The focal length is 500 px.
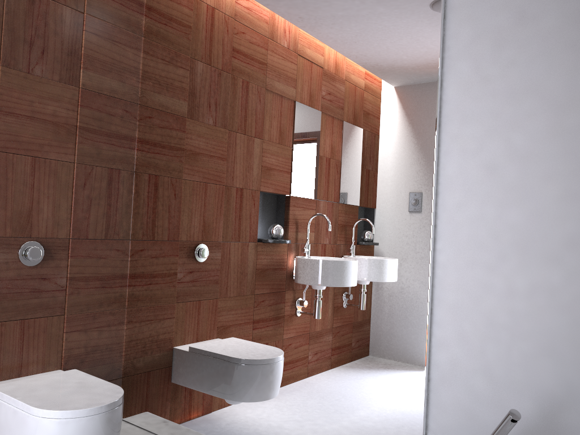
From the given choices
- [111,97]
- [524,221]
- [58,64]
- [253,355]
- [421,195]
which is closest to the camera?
[524,221]

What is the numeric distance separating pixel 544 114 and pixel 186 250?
141 cm

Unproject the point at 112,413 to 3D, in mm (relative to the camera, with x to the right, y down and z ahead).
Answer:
(-588, 650, 1662)

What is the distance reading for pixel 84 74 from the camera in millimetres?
2123

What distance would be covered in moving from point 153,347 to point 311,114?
4.02 ft

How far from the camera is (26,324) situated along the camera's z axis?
1964 mm

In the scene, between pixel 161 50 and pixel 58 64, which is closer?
pixel 58 64

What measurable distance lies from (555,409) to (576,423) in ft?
0.17

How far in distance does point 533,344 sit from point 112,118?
6.13 feet

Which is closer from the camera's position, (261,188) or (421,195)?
(421,195)

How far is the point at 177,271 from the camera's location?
2.13 metres

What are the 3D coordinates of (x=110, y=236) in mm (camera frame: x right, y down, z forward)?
(-802, 85, 2247)

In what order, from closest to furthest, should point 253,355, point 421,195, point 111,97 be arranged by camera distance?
point 421,195
point 253,355
point 111,97

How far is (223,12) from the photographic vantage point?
205cm

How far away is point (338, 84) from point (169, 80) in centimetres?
89

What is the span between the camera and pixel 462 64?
1480mm

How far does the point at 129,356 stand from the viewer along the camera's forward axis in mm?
2292

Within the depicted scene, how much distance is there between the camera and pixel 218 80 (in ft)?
6.71

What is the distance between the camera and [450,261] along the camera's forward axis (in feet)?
4.83

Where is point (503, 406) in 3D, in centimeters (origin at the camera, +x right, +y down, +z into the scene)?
(58, 51, 136)

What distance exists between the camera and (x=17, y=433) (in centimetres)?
161

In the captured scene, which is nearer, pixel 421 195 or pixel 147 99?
pixel 421 195

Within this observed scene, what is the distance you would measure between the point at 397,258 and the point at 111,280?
1344mm
